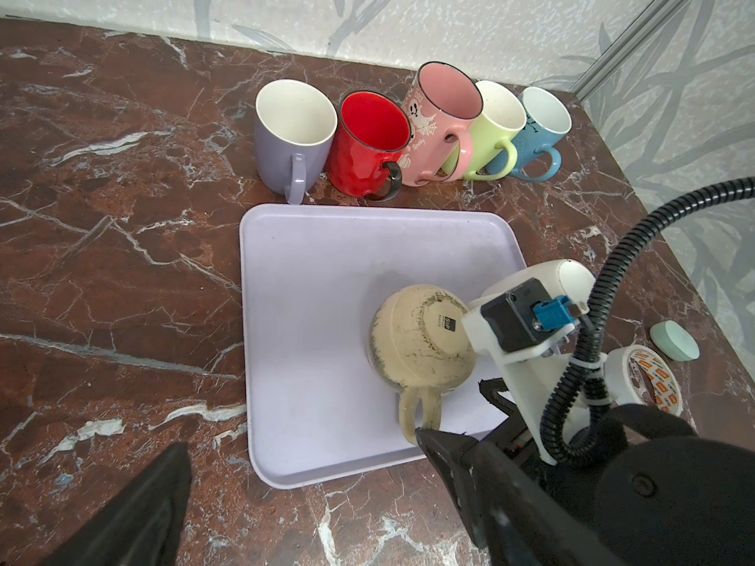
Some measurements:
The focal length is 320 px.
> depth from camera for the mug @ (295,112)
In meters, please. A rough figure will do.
0.37 m.
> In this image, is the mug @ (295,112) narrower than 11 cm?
Yes.
